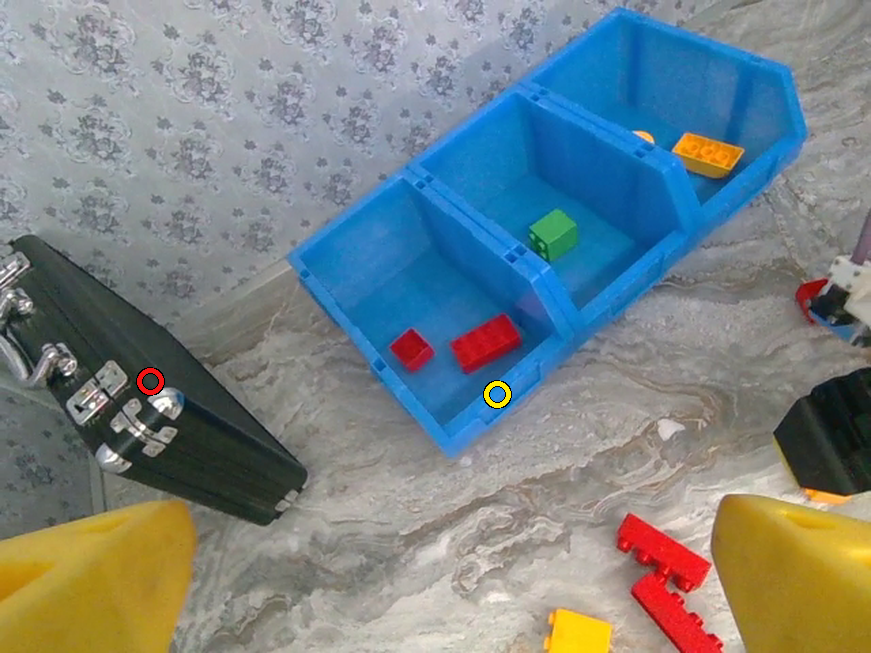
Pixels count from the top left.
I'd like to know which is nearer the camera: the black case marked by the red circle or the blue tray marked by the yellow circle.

I'd say the black case.

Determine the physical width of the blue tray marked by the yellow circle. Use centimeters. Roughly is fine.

That'd be about 25 centimetres.

